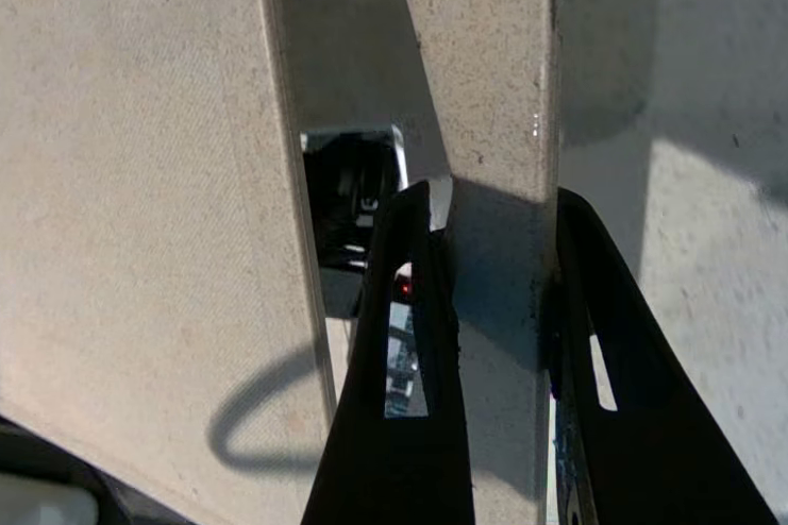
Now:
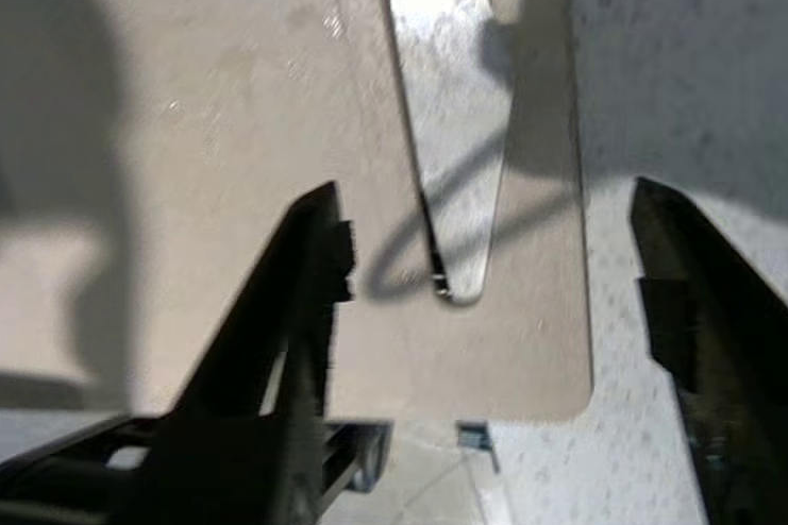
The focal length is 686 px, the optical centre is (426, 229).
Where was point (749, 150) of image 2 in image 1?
[671, 118]
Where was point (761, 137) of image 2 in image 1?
[682, 109]
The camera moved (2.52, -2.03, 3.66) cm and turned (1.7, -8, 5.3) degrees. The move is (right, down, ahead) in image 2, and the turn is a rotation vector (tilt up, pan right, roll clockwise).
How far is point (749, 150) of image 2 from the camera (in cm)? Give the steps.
Match in image 1: (671, 118)
Lens distortion: small
With the camera's turn undone = (671, 118) rotated by (-1.7, 8, -5.3) degrees = (772, 105)
Disparity in y = 105 − 150 = -45 px
Pixels from centre = 105 − 229 = -124 px
Depth = (focal length × move down − pixels from centre × move ahead) ÷ disparity = (686 × (-2.03) − (-124) × 3.66) ÷ (-45) = (-1392.58 − (-453.84)) ÷ (-45) = -938.74 ÷ (-45) = 20.9 cm
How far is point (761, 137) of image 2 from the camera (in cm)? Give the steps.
Match in image 1: (682, 109)
Lens distortion: small
With the camera's turn undone = (682, 109) rotated by (-1.7, 8, -5.3) degrees = (784, 94)
Disparity in y = 94 − 137 = -43 px
Pixels from centre = 94 − 229 = -135 px
Depth = (focal length × move down − pixels from centre × move ahead) ÷ disparity = (686 × (-2.03) − (-135) × 3.66) ÷ (-43) = (-1392.58 − (-494.1)) ÷ (-43) = -898.48 ÷ (-43) = 20.9 cm
